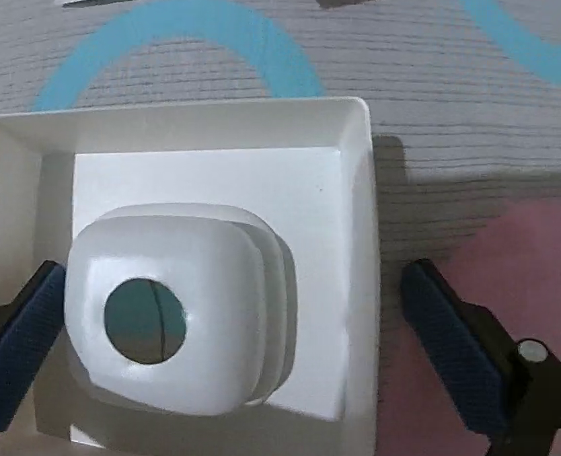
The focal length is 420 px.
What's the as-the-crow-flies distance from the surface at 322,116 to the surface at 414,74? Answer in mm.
Roughly 40 millimetres.
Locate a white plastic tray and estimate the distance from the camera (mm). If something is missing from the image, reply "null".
346,192, 110 millimetres
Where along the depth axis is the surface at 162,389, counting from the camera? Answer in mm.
Roughly 84 millimetres.
